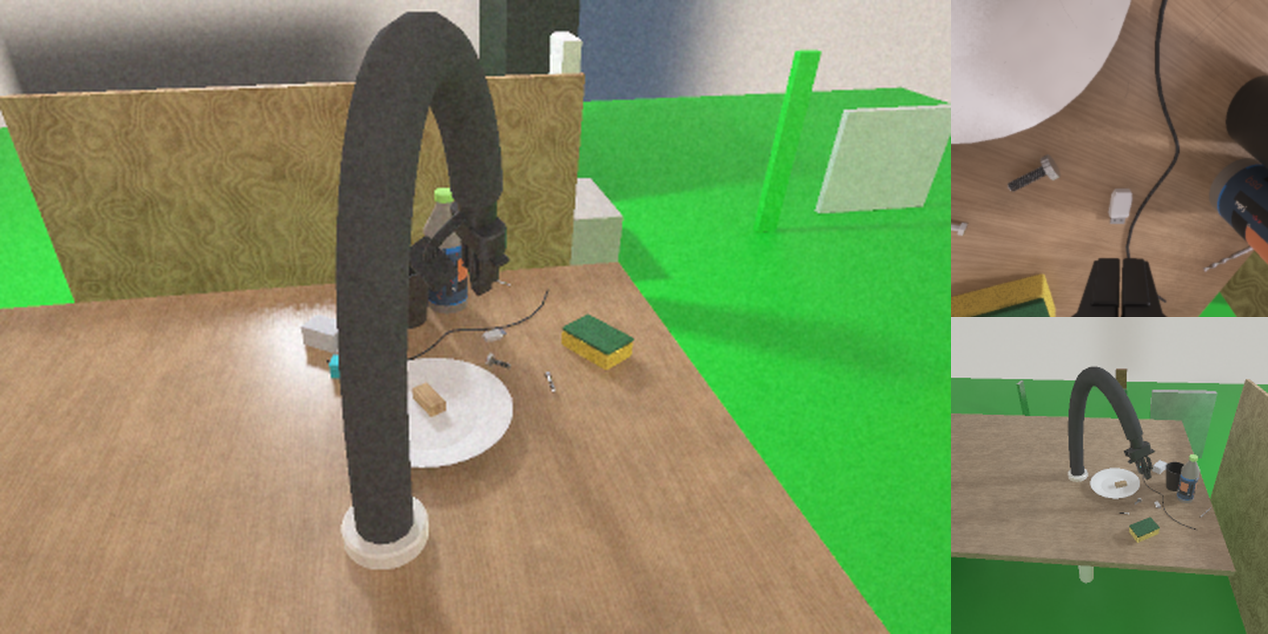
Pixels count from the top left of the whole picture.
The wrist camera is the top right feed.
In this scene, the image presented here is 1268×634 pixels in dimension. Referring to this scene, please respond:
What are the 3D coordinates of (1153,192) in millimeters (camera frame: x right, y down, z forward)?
(42, 33, 221)

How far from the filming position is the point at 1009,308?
0.679 ft

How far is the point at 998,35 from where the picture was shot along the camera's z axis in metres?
0.150

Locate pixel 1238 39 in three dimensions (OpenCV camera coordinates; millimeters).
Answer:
(100, -90, 182)

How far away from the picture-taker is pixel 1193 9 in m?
0.167

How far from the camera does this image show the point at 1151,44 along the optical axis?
171 mm

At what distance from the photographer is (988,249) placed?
213 millimetres

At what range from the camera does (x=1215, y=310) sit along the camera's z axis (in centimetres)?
186.2

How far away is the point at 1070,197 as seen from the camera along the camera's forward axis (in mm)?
209

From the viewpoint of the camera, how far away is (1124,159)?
0.671 ft

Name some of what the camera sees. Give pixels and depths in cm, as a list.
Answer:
- plug (1120, 205): 21.2 cm
- bolt (1037, 173): 18.1 cm
